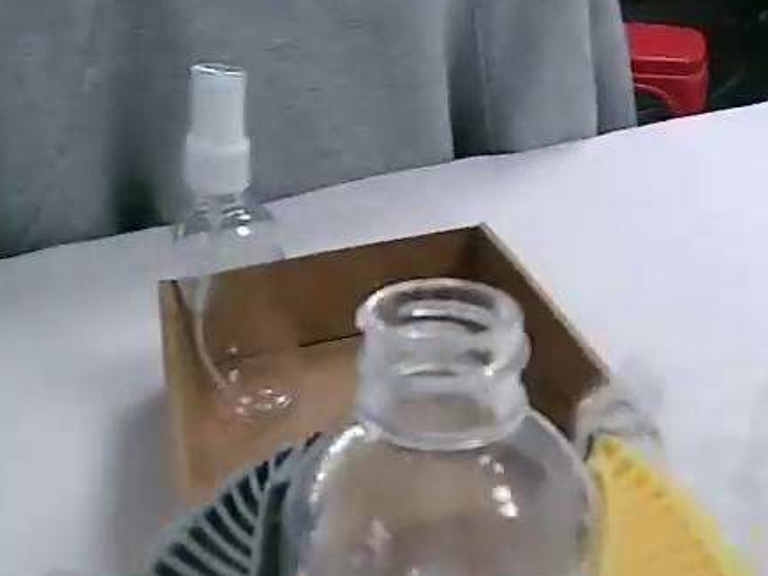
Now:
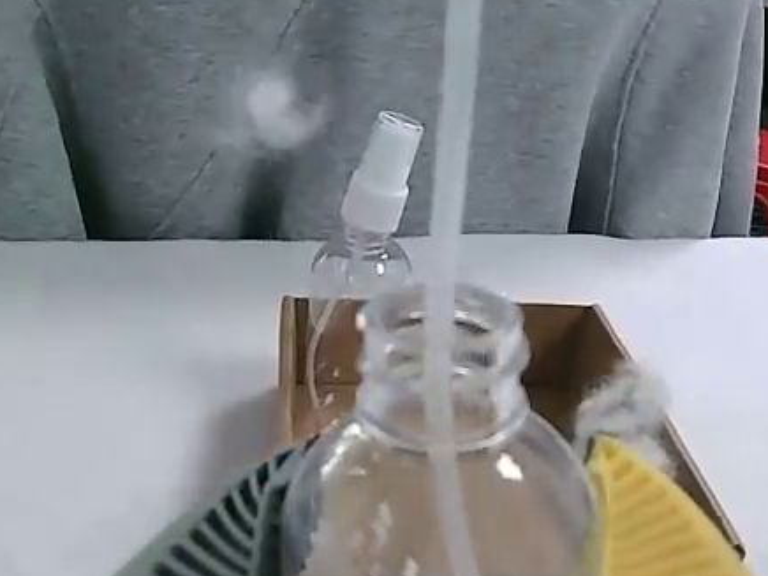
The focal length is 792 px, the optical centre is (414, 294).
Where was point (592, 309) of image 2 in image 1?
[479, 228]
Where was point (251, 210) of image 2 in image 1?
[121, 202]
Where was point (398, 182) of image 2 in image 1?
[235, 135]
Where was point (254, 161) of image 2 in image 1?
[109, 149]
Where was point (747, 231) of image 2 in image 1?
[633, 122]
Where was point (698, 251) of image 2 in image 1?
[585, 151]
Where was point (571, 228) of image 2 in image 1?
[457, 153]
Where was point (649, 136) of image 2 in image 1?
[510, 45]
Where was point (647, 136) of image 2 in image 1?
[509, 45]
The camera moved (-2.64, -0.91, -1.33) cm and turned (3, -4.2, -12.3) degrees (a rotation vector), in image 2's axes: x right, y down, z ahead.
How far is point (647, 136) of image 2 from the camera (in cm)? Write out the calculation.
In image 1: (509, 45)
Lens distortion: small
With the camera's turn undone = (509, 45) rotated by (-3, 4.2, 12.3) degrees = (613, 118)
Parallax in x = 613 - 647 = -34 px
Pixels from centre = 613 - 414 = 199 px
Depth = (focal length × move right - pixels from centre × move ahead) / parallax = (792 × (-2.64) - 199 × (-1.33)) / (-34) = (-2090.88 - (-264.67)) / (-34) = -1826.21 / (-34) = 53.7 cm
